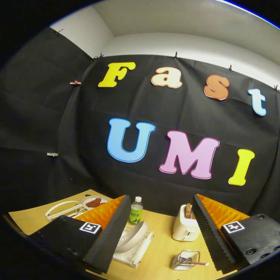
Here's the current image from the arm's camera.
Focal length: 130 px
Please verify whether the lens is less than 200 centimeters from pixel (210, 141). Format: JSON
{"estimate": true}
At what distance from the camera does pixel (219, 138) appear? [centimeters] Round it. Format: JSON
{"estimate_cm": 73}
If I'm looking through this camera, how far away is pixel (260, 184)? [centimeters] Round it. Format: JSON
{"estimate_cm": 60}
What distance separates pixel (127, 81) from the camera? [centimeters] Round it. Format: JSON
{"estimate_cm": 93}
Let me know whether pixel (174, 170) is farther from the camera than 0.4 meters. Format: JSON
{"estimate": true}
